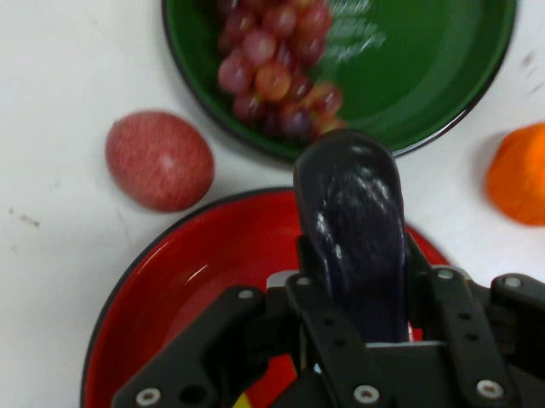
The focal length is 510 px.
Operator: Give the horizontal direction the speckled red fruit at x=159, y=161 has to move in to be centred in the image.
Robot: right
Operator: In camera terms, the target is the speckled red fruit at x=159, y=161: what left/right, up/down and forward/back move should the red plate at x=237, y=241 make to get there? In centimeters, please. A rough figure will do. Positive means left and up and forward.
Robot: [4, 5, -4]
Operator: From what you can see, is the speckled red fruit at x=159, y=161 too wide to fit between fingers opened to 3 cm? Reply YES or NO.
Robot: YES
